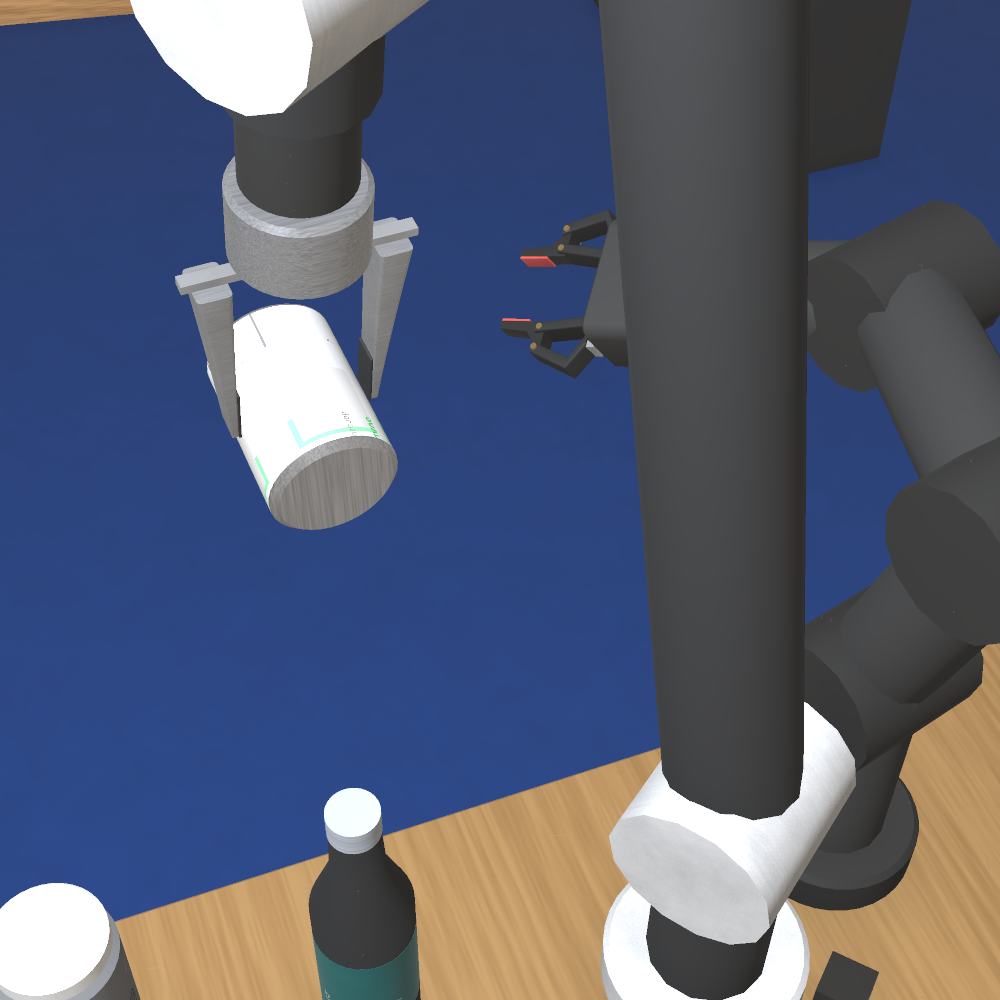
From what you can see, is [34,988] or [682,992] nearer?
[34,988]

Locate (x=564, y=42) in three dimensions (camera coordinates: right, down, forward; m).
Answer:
(0.121, -0.859, 3.135)

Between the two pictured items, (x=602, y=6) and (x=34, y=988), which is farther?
(x=34, y=988)

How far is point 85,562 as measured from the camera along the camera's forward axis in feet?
7.40

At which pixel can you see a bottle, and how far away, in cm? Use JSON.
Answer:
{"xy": [363, 909], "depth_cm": 91.1}

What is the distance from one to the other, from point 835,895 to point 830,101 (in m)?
1.94

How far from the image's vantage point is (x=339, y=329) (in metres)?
2.58

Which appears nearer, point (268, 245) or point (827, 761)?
point (268, 245)

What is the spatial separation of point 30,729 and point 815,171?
5.289ft

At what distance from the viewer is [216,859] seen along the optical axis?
1.95m

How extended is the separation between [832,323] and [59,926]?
1.849ft

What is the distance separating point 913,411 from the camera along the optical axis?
0.89m

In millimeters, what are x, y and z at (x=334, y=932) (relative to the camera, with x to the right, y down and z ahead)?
(-91, 239, 922)

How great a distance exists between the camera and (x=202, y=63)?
0.68 m

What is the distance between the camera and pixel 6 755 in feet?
6.71

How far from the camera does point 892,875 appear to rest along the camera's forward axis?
1079 mm

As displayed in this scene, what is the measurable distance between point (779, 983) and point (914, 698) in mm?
208

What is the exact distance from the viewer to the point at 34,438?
2.41 meters
